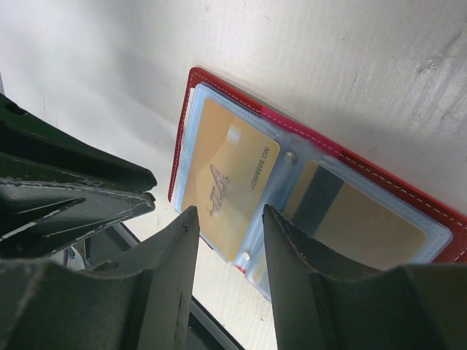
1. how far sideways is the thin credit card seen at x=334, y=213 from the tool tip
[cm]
4.6 right
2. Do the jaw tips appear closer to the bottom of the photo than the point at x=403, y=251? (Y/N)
N
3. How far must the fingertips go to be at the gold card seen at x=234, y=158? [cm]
2.9
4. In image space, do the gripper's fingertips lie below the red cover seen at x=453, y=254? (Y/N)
N
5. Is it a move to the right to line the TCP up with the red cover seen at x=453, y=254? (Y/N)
Y
